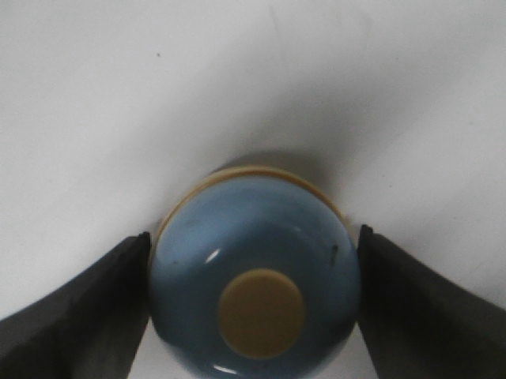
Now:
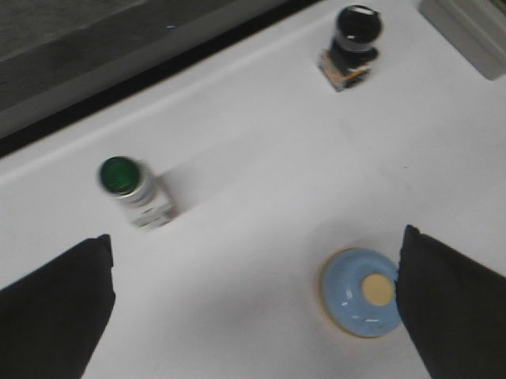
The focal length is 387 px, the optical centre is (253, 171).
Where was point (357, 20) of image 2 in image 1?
out of view
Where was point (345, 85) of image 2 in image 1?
out of view
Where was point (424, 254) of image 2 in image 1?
on the gripper
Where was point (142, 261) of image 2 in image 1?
out of view
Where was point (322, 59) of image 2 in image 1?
out of view
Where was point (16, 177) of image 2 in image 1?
out of view
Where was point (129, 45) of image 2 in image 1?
out of view
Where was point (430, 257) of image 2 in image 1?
on the gripper
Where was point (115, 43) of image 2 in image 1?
out of view
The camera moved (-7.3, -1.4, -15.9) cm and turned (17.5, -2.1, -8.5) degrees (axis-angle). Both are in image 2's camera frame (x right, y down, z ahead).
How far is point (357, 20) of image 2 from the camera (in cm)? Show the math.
In image 1: out of view, so can't triangulate
Estimated depth ≈ 28.4 cm
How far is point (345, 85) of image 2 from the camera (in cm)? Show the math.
In image 1: out of view, so can't triangulate
Estimated depth ≈ 33.4 cm
